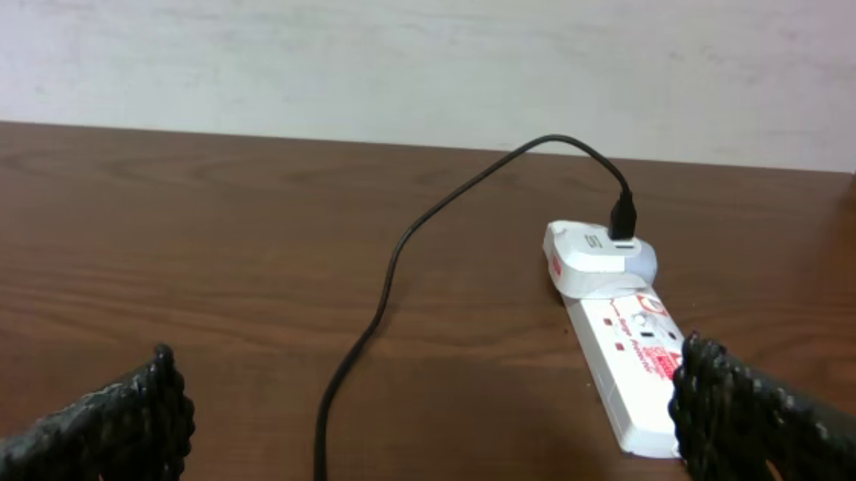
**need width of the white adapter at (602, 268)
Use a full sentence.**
Width-wise, the white adapter at (602, 268) comes in at 6.0 centimetres.

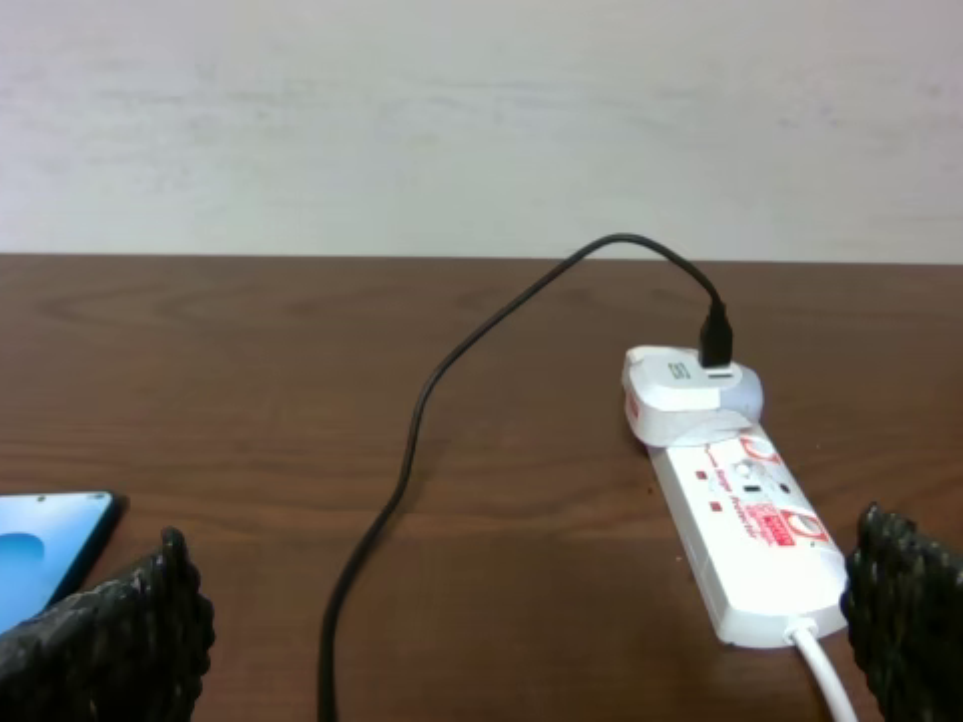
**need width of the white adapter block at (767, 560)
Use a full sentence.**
Width-wise, the white adapter block at (767, 560) comes in at 6.4 centimetres.

